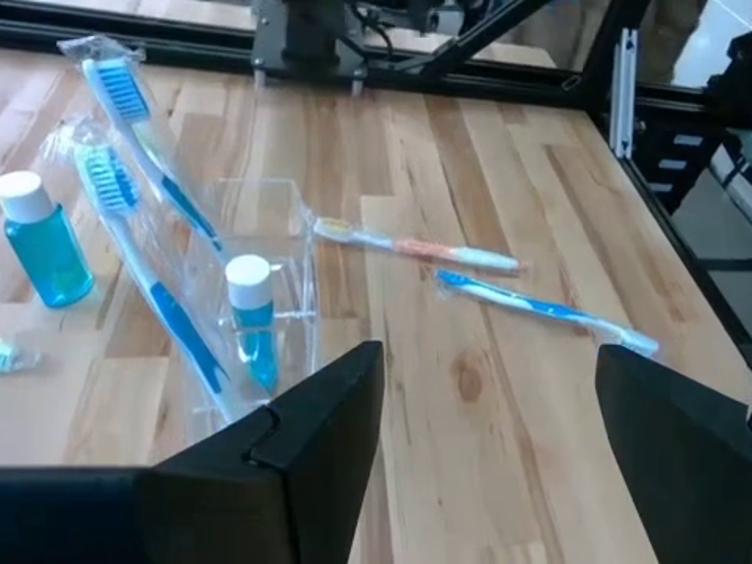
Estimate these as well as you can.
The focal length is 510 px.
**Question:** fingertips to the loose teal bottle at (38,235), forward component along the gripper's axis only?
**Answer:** 19.0 cm

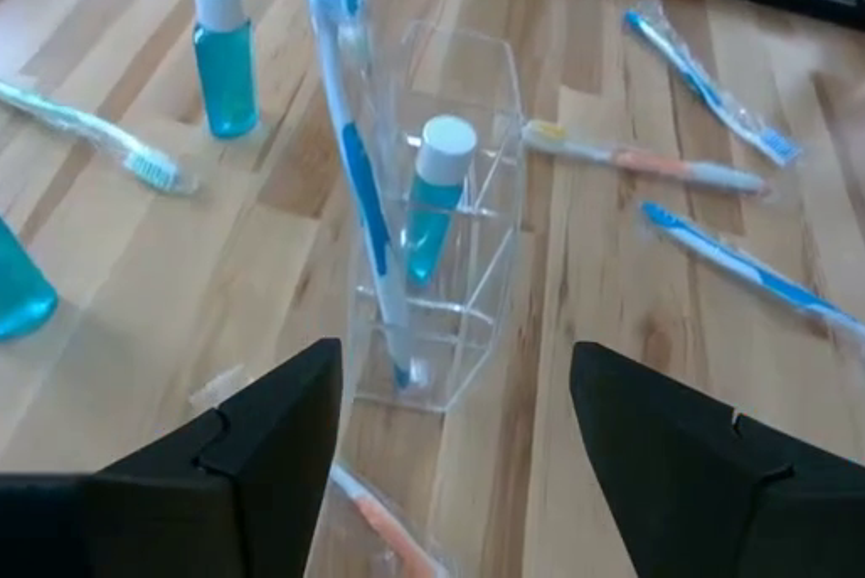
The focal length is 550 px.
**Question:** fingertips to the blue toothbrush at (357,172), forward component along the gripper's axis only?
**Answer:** 10.8 cm

